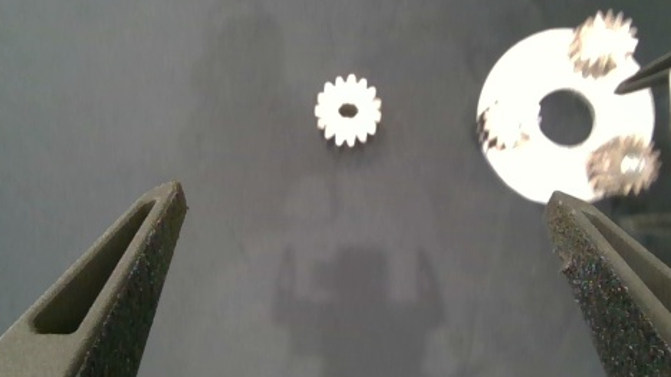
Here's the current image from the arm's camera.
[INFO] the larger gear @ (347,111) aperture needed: 51 millimeters.
